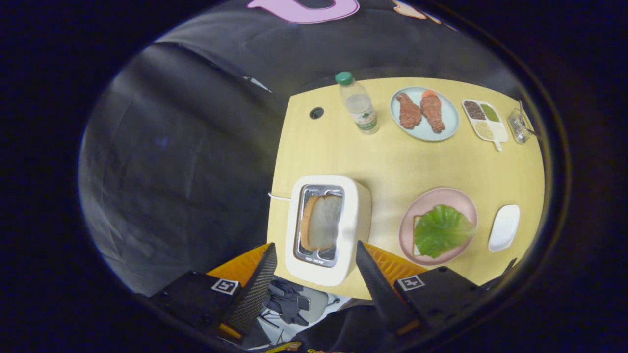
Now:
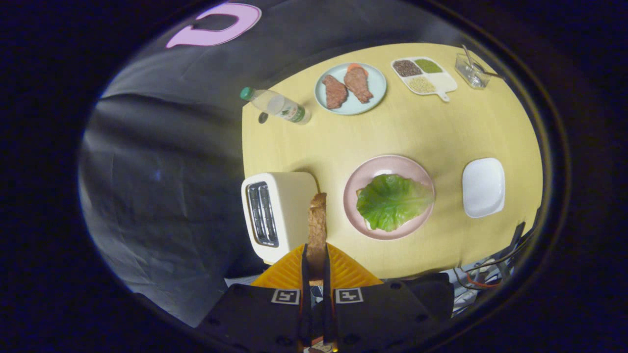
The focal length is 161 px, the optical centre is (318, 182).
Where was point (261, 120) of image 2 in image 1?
[313, 116]
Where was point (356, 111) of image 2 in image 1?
[427, 137]
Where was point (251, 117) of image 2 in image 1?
[300, 109]
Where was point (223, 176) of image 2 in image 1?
[245, 164]
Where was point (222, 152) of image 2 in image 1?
[250, 136]
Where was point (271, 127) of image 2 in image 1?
[326, 127]
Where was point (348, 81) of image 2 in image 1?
[424, 106]
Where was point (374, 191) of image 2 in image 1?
[432, 219]
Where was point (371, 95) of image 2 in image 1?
[443, 127]
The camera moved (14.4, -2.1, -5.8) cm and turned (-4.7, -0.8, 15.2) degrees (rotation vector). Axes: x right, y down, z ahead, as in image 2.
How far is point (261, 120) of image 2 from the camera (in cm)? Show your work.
In image 1: (313, 116)
Lens distortion: too large to triangulate
Depth ≈ 57.2 cm
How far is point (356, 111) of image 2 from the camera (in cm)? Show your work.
In image 1: (427, 137)
Lens distortion: too large to triangulate
Depth ≈ 37.8 cm
